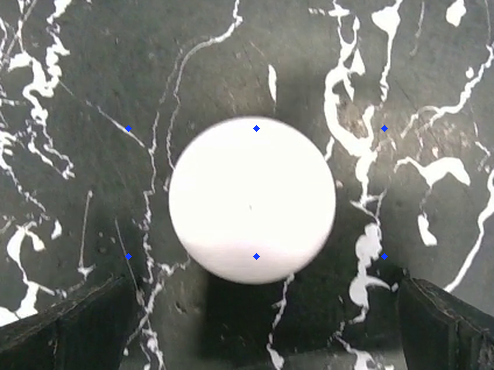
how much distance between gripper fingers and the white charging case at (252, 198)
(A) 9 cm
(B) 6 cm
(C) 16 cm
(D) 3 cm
(D) 3 cm
